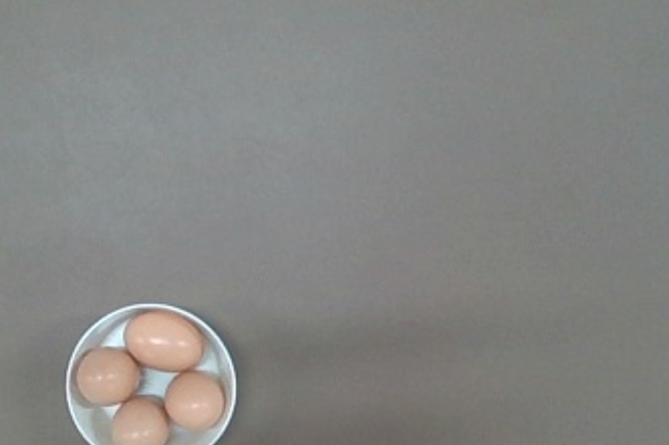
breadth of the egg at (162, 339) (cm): 5
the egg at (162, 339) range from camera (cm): 55
